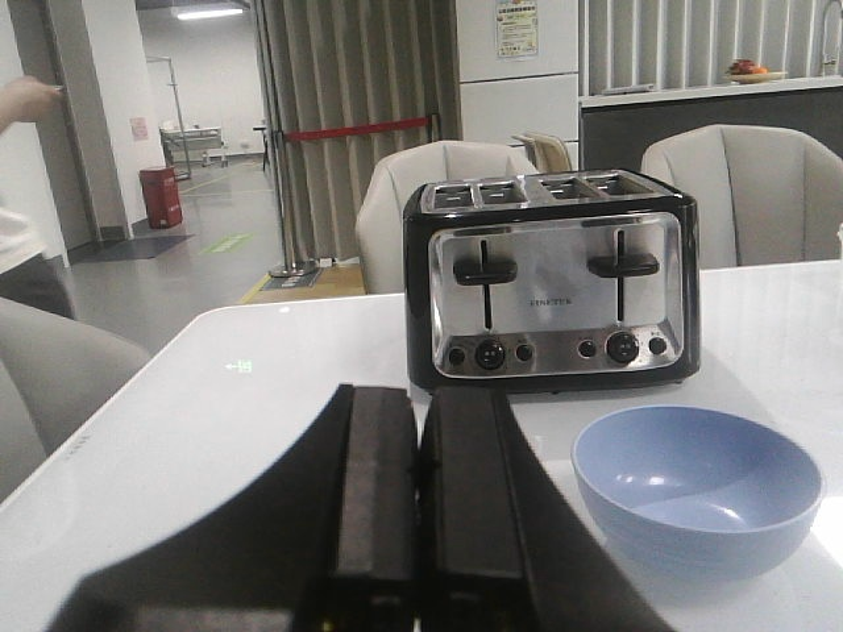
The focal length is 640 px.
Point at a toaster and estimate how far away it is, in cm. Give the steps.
Position in the image: (551, 282)
Edge pixels: (406, 287), (697, 275)
Span in pixels = sqrt((697 - 406)^2 + (287 - 275)^2) = 291 px
True span: about 24.8 cm
Distance = focal length * true span / span in pixels = 640 * 24.8 / 291 = 54.5 cm
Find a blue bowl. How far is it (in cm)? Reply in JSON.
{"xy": [698, 493], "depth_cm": 42.2}
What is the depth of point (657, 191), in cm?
57.4
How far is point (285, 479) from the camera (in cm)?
8.4
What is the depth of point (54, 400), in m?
0.703
